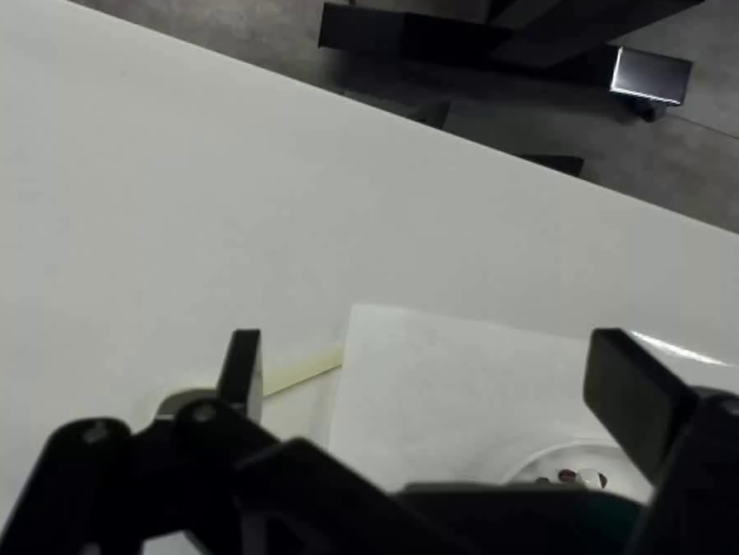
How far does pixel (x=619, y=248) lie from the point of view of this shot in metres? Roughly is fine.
0.36 meters from the camera.
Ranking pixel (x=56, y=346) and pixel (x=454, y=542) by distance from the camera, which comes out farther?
It's pixel (x=56, y=346).
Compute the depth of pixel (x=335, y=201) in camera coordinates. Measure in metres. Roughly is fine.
It's about 0.35 meters away.
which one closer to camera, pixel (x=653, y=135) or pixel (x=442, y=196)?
Should be pixel (x=442, y=196).
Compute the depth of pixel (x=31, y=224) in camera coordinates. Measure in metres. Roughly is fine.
Approximately 0.35 meters.
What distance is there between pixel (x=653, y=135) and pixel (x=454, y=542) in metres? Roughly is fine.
Straight line: 1.22 meters.
